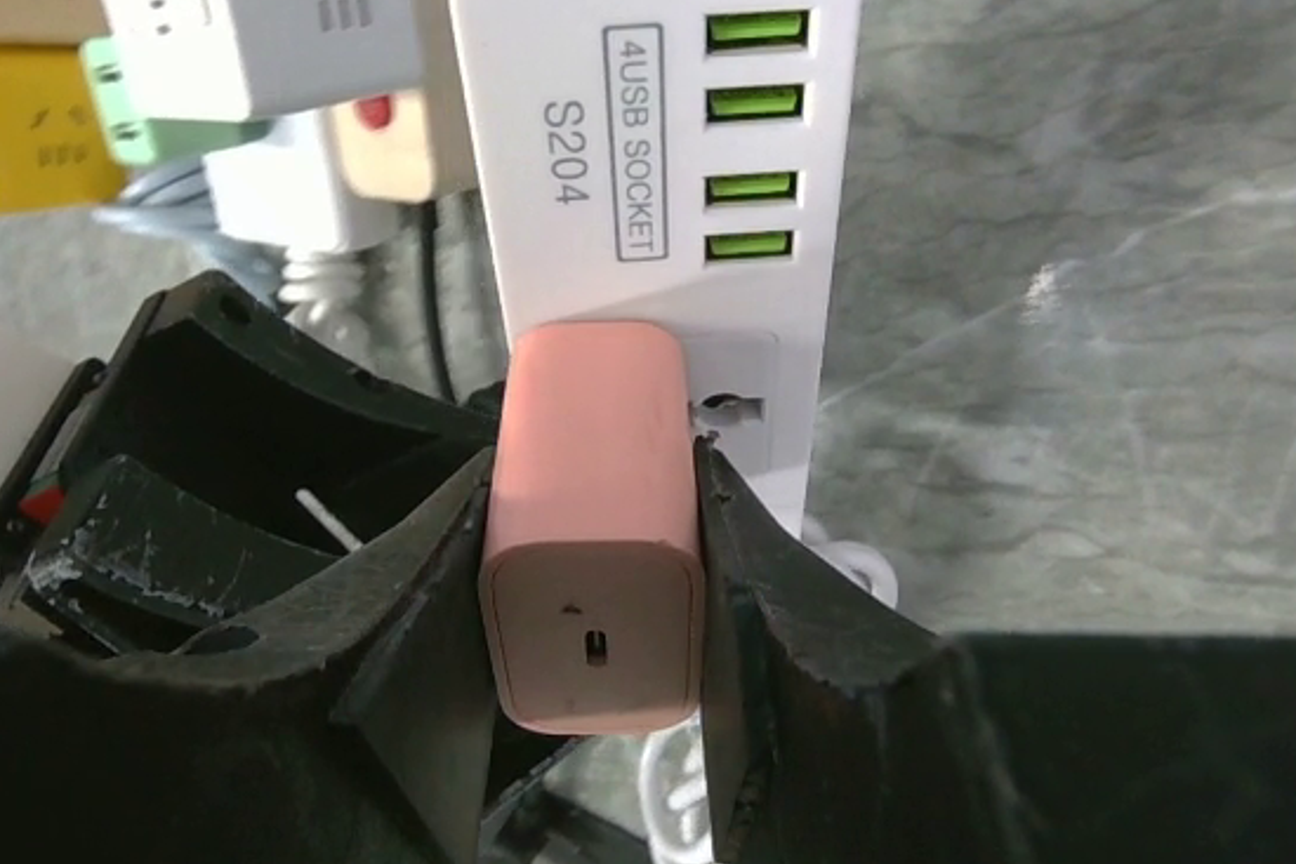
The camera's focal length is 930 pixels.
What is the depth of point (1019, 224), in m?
0.22
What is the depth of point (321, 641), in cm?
7.4
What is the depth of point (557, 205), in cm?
12.9
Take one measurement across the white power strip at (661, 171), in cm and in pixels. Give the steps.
True size ≈ 5.0 cm
Edge pixels: (476, 153), (839, 190)
Apparent size = sqrt((839 - 476)^2 + (190 - 153)^2) = 365 px
